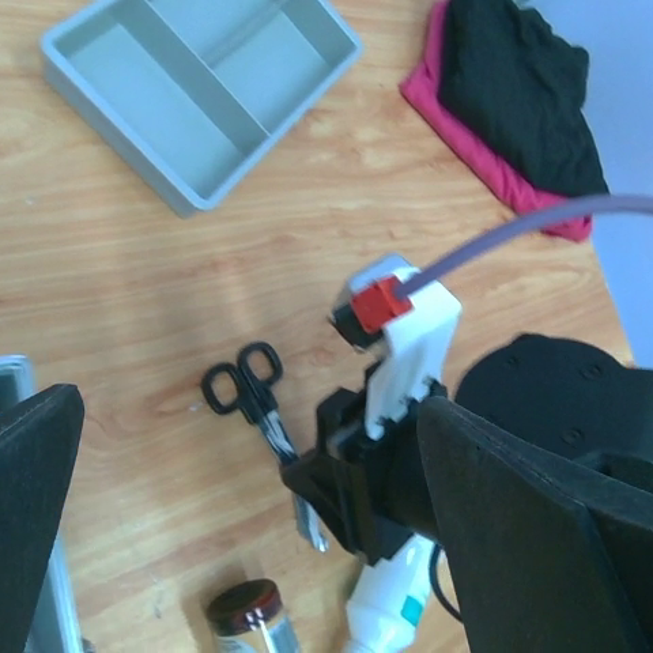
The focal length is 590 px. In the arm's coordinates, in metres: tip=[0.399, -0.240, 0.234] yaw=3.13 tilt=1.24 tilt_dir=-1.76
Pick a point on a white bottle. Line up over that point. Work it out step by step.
White bottle: at (393, 585)
Spot straight below the gripper: (69, 471)
Error right in the picture ≈ 0.207 m
Error up in the picture ≈ -0.062 m
Picture right, in the arm's axes = (cos(yaw), sin(yaw)) = (cos(3.13), sin(3.13)) = (-1.000, 0.012)
Picture up, in the arm's axes = (-sin(yaw), cos(yaw)) = (-0.012, -1.000)
Move = error right × picture right + error up × picture up = 0.207 × (-1.000, 0.012) + (-0.062) × (-0.012, -1.000) = (-0.206, 0.064) m
Target = tip + move = (0.399, -0.240) + (-0.206, 0.064) = (0.193, -0.176) m
Distance to move = √((-0.206)² + 0.064²) = 0.216 m
Lined up before the move (within 0.02 m)? 0.216 ≥ 0.02, so no
